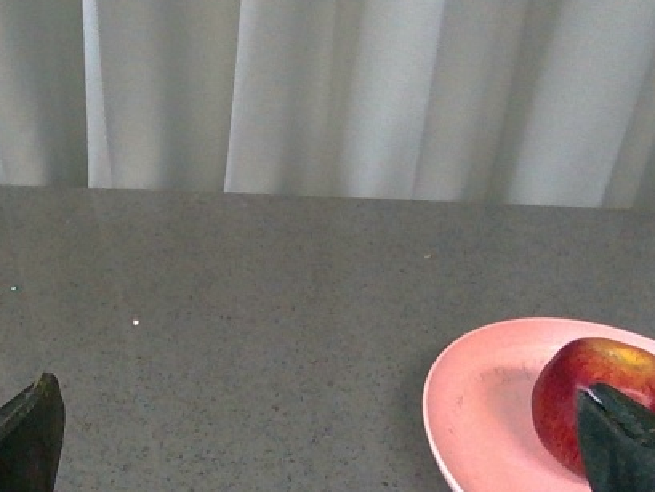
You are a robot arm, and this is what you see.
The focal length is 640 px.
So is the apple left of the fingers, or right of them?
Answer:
Right, I think.
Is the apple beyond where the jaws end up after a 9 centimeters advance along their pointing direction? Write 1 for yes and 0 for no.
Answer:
1
